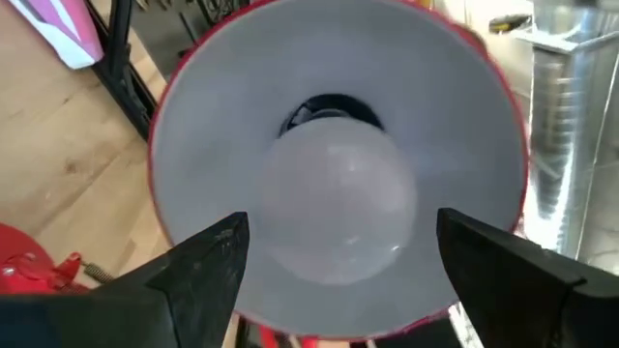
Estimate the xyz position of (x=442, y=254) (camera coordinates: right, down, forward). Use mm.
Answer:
(43, 26, 100)

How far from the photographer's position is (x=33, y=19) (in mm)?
397

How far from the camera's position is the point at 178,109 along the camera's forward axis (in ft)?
0.36

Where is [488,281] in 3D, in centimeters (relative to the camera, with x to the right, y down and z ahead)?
(4.6, 2.7, 7.9)

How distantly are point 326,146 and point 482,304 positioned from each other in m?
0.08

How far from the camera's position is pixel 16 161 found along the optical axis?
13.00 inches

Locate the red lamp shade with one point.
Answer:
(193,126)

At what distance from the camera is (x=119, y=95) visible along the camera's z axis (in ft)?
1.67

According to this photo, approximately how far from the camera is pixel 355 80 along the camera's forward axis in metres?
0.13

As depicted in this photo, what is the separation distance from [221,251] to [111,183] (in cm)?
45.0

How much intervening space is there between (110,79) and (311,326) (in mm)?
533

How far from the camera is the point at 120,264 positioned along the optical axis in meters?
0.42

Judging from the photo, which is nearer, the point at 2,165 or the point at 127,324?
the point at 127,324

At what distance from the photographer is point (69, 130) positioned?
16.01 inches

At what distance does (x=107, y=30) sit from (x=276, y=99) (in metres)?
0.50

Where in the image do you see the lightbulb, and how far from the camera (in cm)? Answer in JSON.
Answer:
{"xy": [333, 209], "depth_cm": 13.8}

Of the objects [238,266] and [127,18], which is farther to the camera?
[127,18]

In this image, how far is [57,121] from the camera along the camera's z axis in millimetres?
395

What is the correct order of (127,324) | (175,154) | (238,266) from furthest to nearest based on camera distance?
(175,154)
(238,266)
(127,324)
